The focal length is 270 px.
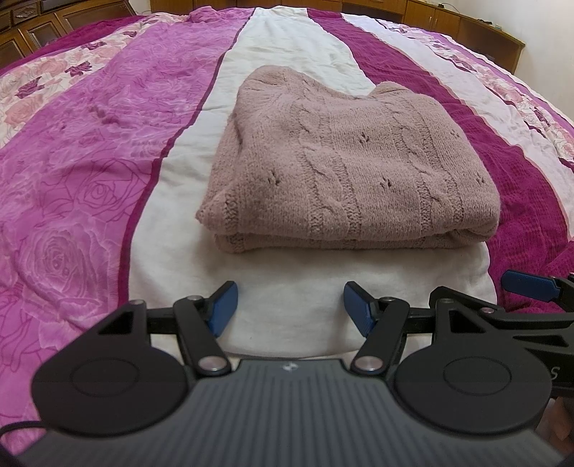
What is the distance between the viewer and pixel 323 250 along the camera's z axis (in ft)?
0.581

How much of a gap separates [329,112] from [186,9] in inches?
96.96

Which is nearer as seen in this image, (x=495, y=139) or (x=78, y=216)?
(x=78, y=216)

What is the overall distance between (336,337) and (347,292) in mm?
37

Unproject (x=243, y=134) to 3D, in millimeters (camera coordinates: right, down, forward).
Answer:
(-31, -56, 165)

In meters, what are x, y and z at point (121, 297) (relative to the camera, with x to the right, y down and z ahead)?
(-0.114, 0.052, 0.147)

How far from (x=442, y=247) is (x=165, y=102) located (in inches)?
15.92

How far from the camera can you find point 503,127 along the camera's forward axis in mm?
359

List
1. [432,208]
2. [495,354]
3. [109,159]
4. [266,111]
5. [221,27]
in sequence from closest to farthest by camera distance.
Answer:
[495,354]
[432,208]
[266,111]
[109,159]
[221,27]

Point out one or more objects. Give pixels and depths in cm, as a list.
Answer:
- folded sweater [353, 169]: 16.8 cm
- bed [90, 144]: 24.5 cm

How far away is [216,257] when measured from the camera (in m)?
0.169

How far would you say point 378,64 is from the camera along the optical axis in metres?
0.503

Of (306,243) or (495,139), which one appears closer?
(306,243)

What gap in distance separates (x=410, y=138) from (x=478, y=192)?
0.069 m

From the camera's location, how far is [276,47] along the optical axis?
522mm

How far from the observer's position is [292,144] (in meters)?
0.176

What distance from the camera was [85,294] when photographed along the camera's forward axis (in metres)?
0.142

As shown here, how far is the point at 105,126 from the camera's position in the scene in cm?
27.2
